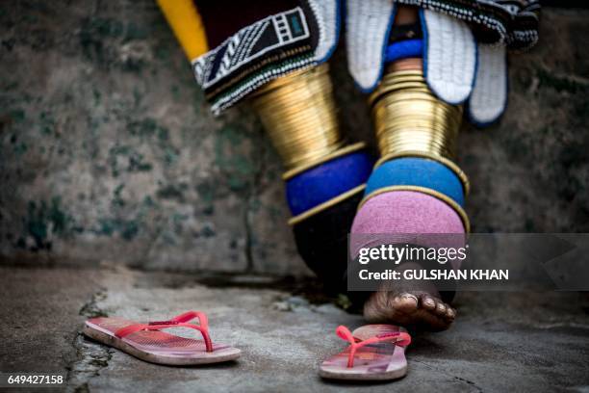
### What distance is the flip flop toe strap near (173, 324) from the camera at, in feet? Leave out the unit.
3.7

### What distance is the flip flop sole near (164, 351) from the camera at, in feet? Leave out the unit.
3.6

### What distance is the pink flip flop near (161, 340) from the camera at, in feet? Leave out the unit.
3.7

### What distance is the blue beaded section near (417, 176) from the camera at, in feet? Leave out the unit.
4.2

